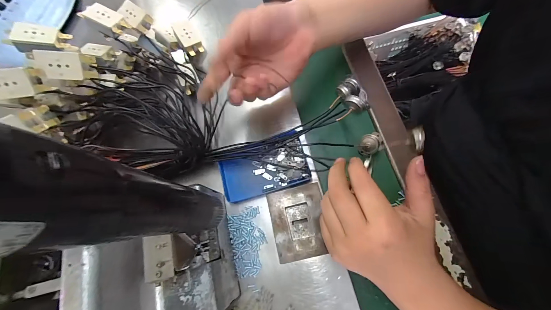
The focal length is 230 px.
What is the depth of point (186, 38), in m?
0.331
